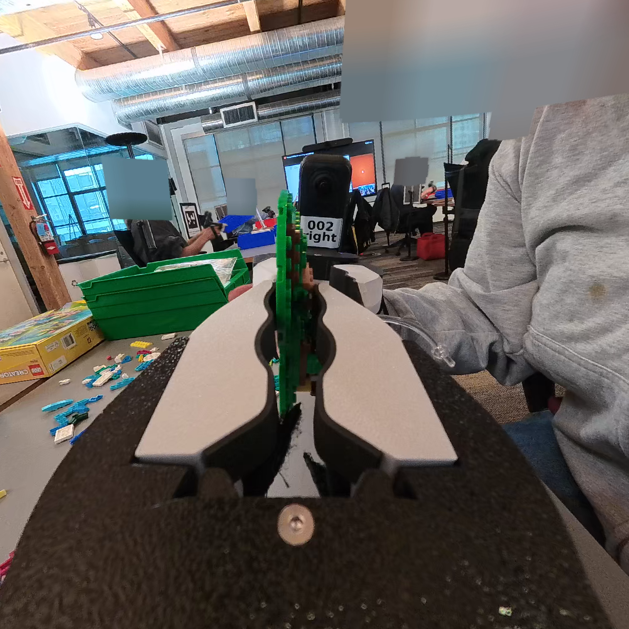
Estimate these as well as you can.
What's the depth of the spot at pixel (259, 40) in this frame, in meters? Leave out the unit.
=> 3.809
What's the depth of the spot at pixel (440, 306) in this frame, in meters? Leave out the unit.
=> 0.349
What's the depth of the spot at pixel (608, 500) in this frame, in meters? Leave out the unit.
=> 0.262
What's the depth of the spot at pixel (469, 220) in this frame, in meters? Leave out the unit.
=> 2.562
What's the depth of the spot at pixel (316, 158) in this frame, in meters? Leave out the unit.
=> 0.256
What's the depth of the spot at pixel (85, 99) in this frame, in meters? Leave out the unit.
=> 3.975
